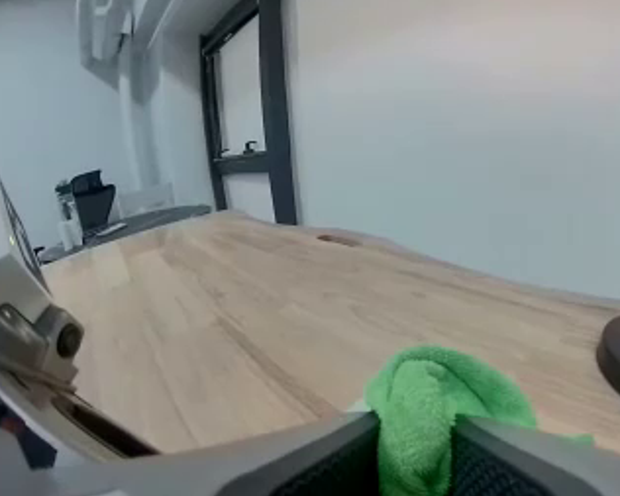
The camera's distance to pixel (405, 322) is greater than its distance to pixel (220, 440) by 9.8 cm.
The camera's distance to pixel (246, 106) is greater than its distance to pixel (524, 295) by 136.4 cm.
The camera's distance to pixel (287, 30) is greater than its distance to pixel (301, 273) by 75.7 cm.
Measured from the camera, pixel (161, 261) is 64.6 cm away.
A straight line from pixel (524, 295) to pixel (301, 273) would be 32.2 cm long.
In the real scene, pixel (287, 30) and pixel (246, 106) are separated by 51.6 cm, point to point.
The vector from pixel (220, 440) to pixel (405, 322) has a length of 20.2 cm.
